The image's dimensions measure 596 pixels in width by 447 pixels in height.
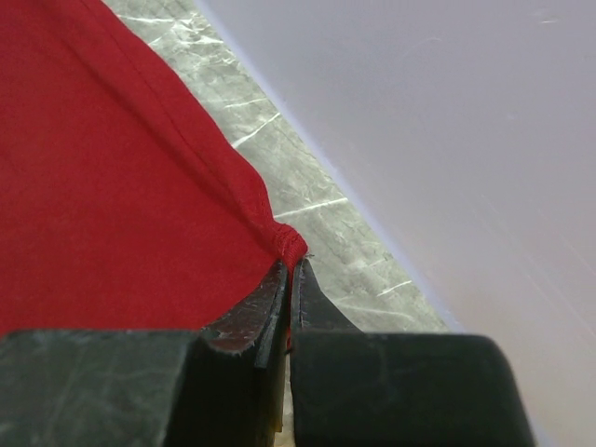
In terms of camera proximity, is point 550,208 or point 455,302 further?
point 455,302

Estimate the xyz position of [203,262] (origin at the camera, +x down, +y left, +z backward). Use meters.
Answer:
(0.025, 0.062, -0.224)

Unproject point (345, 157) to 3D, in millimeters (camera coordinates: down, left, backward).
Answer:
(-49, -31, -284)

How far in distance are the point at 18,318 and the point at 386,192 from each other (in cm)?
24.4

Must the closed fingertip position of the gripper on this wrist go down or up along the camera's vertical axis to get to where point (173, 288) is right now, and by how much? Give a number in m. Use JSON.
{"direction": "down", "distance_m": 0.021}

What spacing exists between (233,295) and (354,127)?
14.0 cm

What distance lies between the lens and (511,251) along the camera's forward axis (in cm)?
20.4

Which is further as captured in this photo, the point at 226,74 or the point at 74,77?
the point at 226,74

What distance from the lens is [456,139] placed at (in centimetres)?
19.5

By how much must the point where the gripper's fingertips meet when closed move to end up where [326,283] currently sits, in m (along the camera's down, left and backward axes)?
(0.027, -0.021, -0.120)

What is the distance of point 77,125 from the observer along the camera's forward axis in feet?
0.81

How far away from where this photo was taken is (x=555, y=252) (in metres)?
0.18

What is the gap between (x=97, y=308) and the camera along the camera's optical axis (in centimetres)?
21.4

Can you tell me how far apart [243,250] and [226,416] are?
0.18 meters

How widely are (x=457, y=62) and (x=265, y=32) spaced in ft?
0.54

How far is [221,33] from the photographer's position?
321 mm

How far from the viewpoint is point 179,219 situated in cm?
23.2

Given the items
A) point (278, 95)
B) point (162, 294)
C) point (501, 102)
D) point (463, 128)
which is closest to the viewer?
point (501, 102)

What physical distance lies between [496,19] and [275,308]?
14.5 centimetres

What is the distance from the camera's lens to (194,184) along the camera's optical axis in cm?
23.9

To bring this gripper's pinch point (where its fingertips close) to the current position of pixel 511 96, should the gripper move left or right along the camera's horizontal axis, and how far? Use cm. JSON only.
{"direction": "right", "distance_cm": 9.5}

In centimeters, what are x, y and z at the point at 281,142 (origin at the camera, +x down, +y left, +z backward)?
(-6.4, 1.9, -29.9)

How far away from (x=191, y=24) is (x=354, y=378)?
358mm

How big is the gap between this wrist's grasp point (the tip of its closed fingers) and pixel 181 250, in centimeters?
10.5

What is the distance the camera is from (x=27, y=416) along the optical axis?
30mm

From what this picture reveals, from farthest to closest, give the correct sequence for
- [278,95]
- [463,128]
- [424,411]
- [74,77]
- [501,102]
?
[278,95], [74,77], [463,128], [501,102], [424,411]
